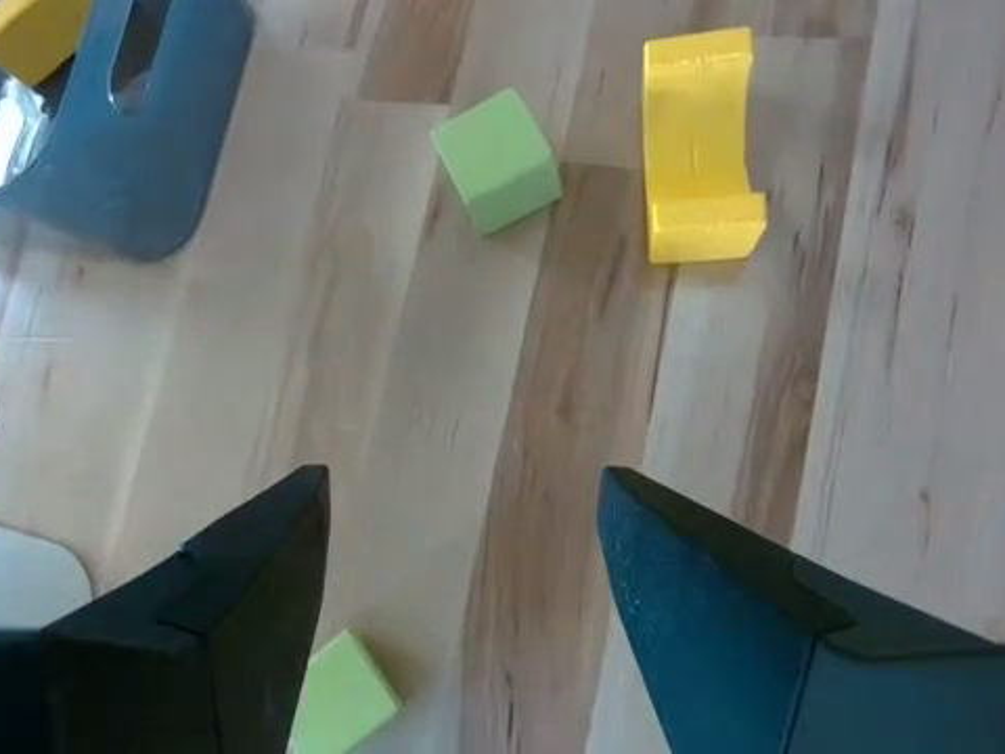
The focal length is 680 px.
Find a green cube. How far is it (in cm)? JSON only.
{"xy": [495, 149], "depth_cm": 21.0}
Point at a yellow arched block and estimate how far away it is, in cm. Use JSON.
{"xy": [704, 202], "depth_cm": 19.0}
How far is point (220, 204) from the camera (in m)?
0.272
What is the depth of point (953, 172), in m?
0.199
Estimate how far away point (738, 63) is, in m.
0.195
